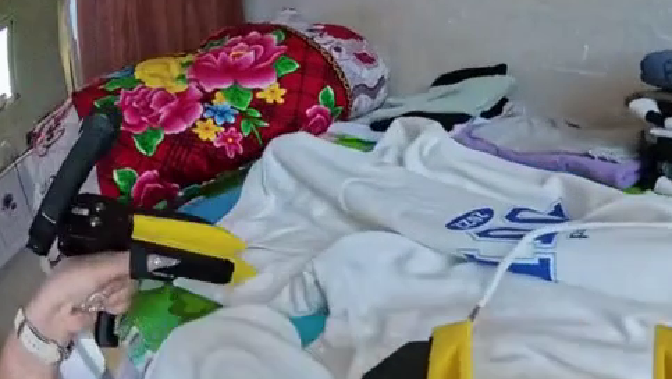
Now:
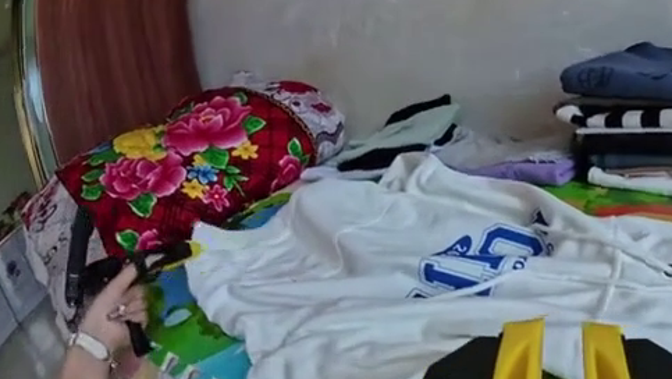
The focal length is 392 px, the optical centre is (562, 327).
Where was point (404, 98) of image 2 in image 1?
[456, 60]
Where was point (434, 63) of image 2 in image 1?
[497, 28]
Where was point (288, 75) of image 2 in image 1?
[335, 19]
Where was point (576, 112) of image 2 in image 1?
[653, 108]
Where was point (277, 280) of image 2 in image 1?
[260, 258]
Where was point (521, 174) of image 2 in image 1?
[575, 169]
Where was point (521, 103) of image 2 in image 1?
[586, 86]
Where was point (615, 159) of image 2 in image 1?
out of view
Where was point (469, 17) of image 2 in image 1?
out of view
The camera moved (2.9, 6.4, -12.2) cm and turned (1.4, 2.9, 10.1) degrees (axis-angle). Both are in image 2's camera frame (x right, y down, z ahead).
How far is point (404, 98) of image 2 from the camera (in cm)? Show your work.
Same point in image 1: (456, 60)
Lens distortion: too large to triangulate
Estimated depth ≈ 103.6 cm
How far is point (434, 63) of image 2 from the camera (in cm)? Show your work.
Same point in image 1: (497, 28)
Lens distortion: too large to triangulate
Estimated depth ≈ 96.2 cm
